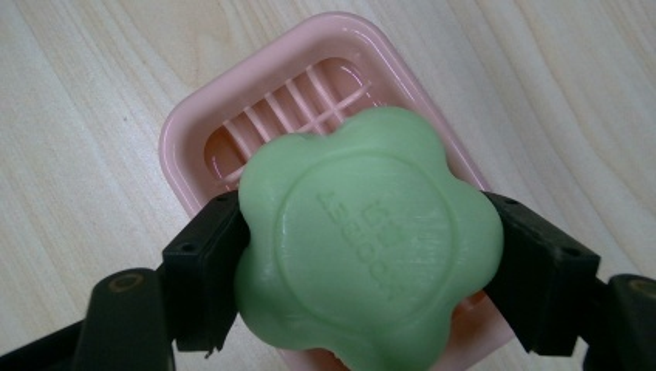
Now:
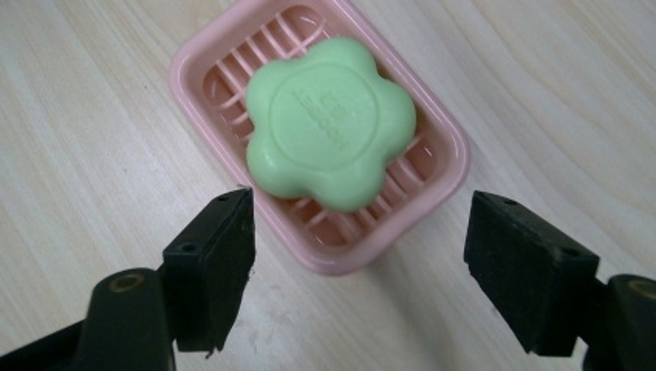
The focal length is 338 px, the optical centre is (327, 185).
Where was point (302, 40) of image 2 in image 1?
[338, 102]
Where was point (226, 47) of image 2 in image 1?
[238, 105]
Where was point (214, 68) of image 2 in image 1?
[220, 130]
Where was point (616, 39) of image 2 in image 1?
out of view
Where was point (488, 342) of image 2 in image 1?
out of view
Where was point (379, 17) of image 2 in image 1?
[431, 71]
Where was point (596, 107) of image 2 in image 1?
out of view
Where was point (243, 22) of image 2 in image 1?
[263, 77]
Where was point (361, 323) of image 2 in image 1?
out of view
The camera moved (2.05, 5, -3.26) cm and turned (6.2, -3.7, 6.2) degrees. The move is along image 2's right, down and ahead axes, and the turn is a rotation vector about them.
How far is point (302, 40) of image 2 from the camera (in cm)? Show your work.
Match in image 1: (338, 102)
Lens distortion: small
Without the rotation = (338, 102) rotated by (-6.2, 3.7, -6.2) degrees = (353, 138)
Parallax in y = 138 - 40 = 98 px
Pixels from centre = 138 - 185 = -47 px
Depth = (focal length * move down - pixels from centre * move ahead) / parallax = (338 * 5 - (-47) * (-3.26)) / 98 = (1690 - 153.22) / 98 = 1536.78 / 98 = 15.7 cm
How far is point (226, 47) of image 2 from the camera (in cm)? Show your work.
Match in image 1: (238, 105)
Lens distortion: small
Without the rotation = (238, 105) rotated by (-6.2, 3.7, -6.2) degrees = (256, 152)
Parallax in y = 152 - 47 = 105 px
Pixels from centre = 152 - 185 = -33 px
Depth = (focal length * move down - pixels from centre * move ahead) / parallax = (338 * 5 - (-33) * (-3.26)) / 105 = (1690 - 107.58) / 105 = 1582.42 / 105 = 15.1 cm
